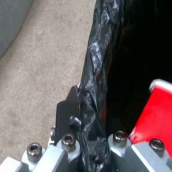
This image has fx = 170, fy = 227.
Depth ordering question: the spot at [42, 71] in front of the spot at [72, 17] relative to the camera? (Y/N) Y
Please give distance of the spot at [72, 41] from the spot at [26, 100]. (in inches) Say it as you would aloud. ten inches
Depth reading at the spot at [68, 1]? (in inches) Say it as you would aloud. thirty-one inches
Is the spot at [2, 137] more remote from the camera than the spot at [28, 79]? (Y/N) N
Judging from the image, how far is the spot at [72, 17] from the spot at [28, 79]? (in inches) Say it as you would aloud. eleven inches
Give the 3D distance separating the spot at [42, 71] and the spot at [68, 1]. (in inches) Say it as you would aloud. thirteen inches
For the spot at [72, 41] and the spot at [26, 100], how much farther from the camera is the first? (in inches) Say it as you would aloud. four inches
